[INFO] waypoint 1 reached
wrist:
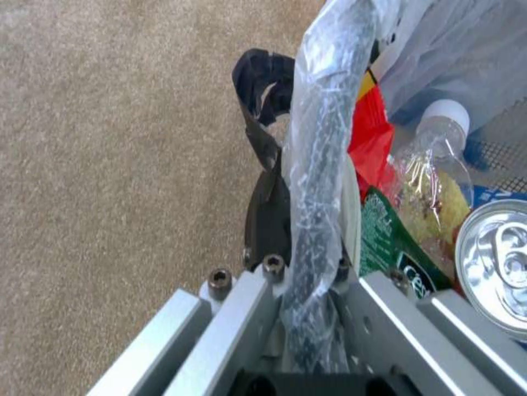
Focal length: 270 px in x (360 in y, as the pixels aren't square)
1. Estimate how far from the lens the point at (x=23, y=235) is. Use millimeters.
298 mm.
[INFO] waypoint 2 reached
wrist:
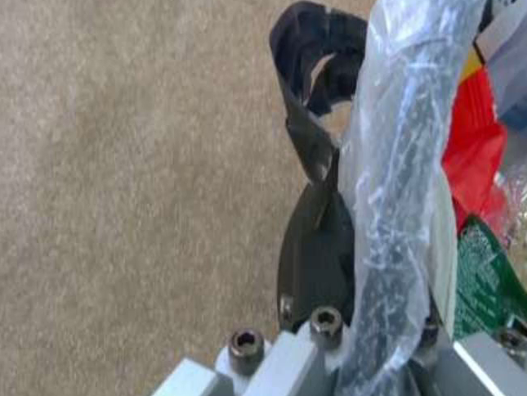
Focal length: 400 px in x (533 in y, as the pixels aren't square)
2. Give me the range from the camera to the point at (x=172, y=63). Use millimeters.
542 mm.
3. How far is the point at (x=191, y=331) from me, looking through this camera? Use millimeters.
409 mm.
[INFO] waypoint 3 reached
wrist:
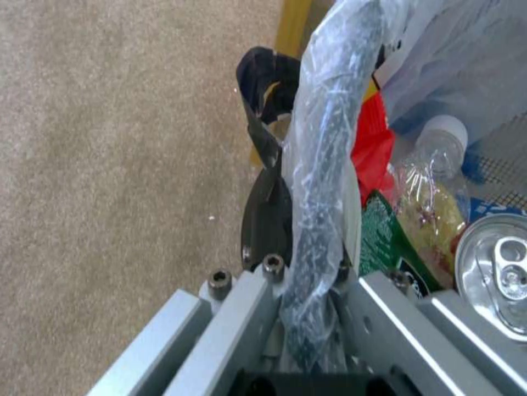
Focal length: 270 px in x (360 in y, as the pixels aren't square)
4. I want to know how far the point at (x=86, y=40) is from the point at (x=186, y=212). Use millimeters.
308 mm.
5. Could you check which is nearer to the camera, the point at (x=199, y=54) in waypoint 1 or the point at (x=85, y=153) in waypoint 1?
The point at (x=85, y=153) in waypoint 1.
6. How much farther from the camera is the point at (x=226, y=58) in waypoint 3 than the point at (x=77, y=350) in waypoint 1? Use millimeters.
237 mm.
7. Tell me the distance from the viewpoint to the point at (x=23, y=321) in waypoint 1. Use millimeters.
275 mm.
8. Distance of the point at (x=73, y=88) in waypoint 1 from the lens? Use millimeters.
362 mm.
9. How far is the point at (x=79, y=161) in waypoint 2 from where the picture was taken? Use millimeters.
468 mm.
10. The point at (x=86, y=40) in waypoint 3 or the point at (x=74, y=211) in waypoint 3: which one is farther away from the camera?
The point at (x=86, y=40) in waypoint 3.
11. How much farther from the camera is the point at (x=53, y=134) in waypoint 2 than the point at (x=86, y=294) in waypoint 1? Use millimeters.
181 mm.
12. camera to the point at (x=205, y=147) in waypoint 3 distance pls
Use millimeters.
444 mm.
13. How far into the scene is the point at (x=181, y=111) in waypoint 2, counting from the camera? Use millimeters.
515 mm.
